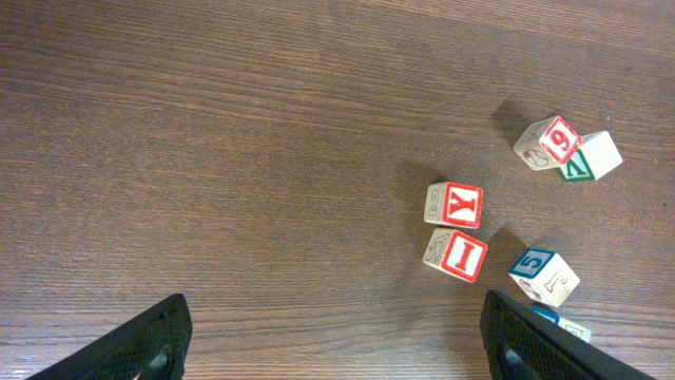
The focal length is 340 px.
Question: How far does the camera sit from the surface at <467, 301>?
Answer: 0.275 metres

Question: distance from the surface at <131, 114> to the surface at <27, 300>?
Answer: 0.138 metres

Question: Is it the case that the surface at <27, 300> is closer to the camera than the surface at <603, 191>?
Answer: Yes

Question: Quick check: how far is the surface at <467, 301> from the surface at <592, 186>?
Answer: 0.157 metres

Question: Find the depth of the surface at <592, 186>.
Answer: 0.304 metres

